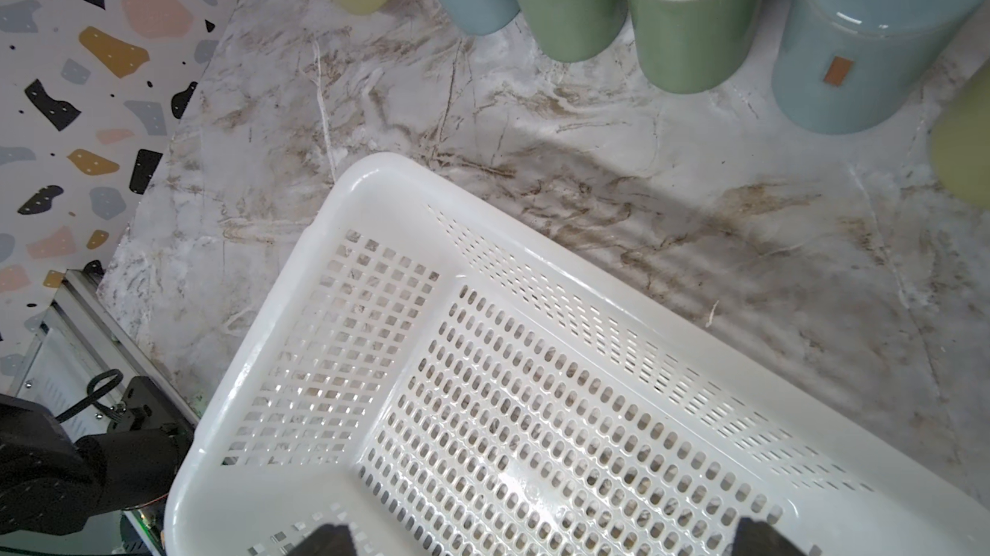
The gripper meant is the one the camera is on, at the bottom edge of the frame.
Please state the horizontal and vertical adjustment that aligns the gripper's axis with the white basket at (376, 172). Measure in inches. Correction is 3.9 inches left and 2.0 inches up.
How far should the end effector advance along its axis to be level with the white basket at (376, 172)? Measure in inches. Looks like 7.1 inches.
